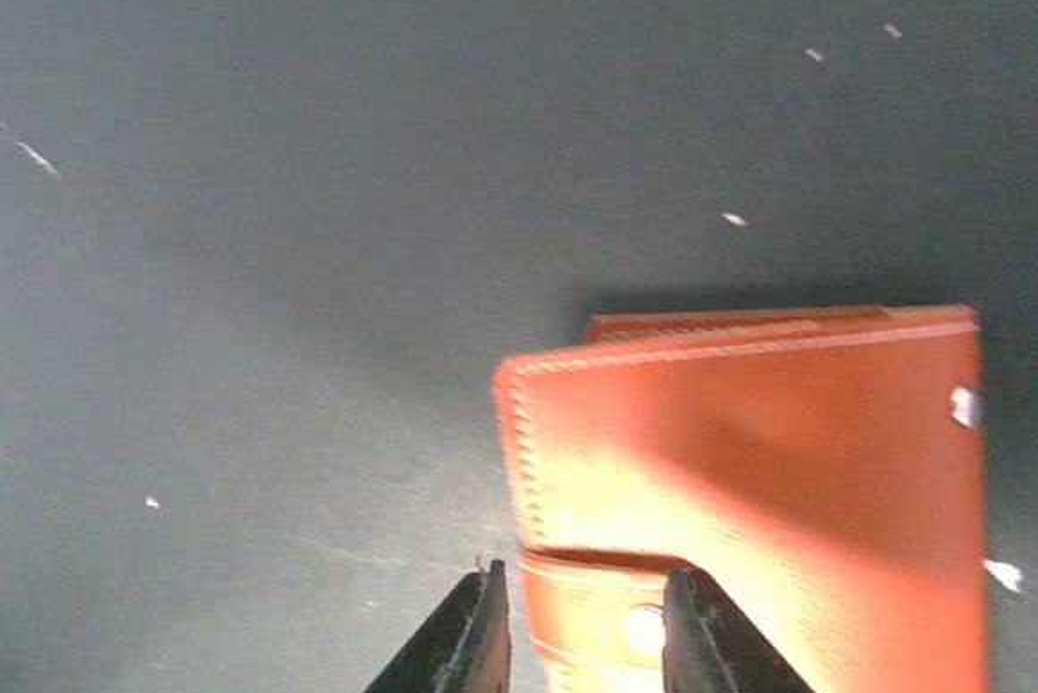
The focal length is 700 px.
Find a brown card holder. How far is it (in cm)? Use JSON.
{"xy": [793, 453], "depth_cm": 11.6}
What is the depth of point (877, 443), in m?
0.11
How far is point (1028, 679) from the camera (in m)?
0.12
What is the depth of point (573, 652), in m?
0.13
